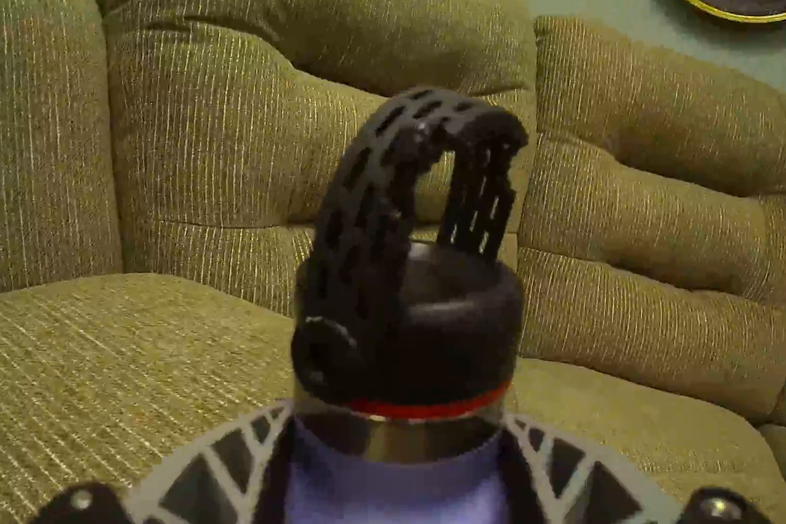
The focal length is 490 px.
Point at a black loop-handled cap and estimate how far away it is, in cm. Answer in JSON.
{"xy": [406, 324], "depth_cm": 8.8}
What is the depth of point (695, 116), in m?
0.903
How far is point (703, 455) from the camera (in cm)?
64.7
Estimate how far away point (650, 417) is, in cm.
72.4
